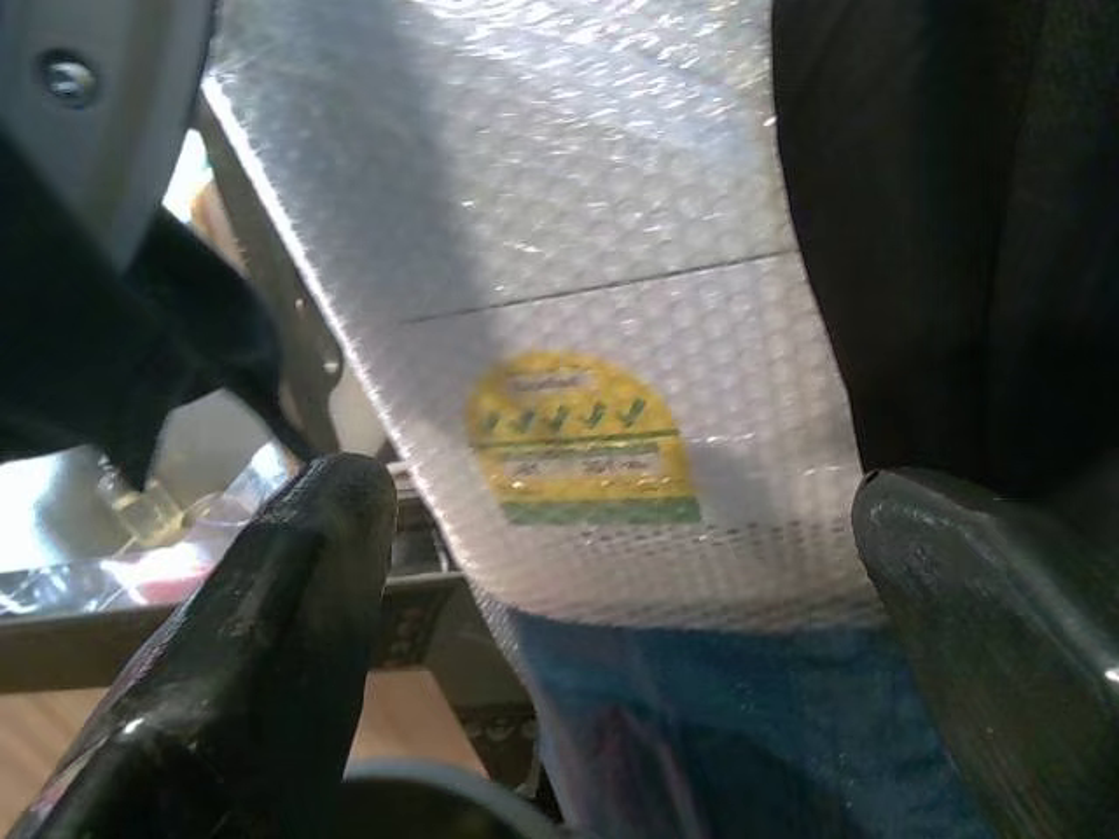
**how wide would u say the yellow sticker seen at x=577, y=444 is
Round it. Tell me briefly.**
The span of the yellow sticker seen at x=577, y=444 from edge to edge is 0.08 metres.

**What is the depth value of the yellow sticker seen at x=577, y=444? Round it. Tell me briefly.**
The yellow sticker seen at x=577, y=444 has a depth from the camera of 0.26 metres.

